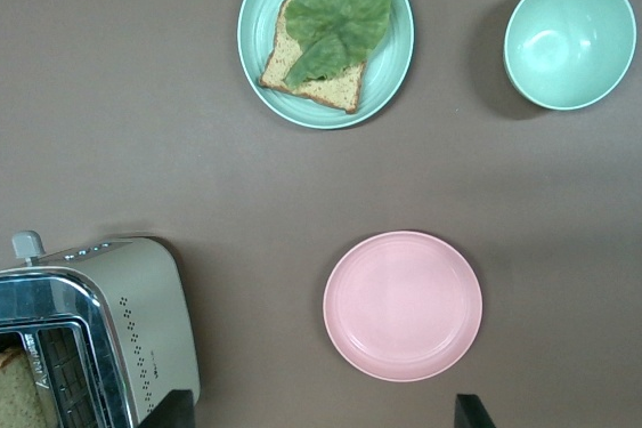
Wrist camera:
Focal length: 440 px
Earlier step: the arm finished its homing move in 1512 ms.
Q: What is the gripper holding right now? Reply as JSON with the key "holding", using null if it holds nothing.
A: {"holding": null}
Q: my fingertips and the pink plate at (404, 305), less than 0.2 metres apart? (yes/no)
A: No.
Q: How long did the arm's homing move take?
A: 1512 ms
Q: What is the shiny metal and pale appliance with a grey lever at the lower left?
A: A toaster
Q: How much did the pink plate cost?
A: Can't tell from the photo
